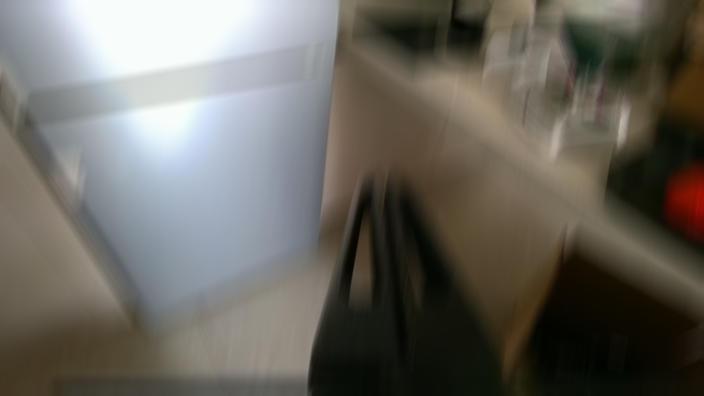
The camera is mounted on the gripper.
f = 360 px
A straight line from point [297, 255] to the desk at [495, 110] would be 88 centimetres long.
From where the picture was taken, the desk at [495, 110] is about 66 centimetres away.
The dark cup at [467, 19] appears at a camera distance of 78 centimetres.
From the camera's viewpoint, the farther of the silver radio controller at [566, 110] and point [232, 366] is point [232, 366].
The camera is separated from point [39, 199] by 77 centimetres.
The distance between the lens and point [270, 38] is 74 centimetres.
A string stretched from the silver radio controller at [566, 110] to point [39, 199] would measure 106 centimetres.
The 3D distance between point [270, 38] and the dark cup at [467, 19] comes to 43 centimetres.
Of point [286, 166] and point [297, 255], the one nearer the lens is point [286, 166].
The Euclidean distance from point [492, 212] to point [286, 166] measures 110 centimetres.
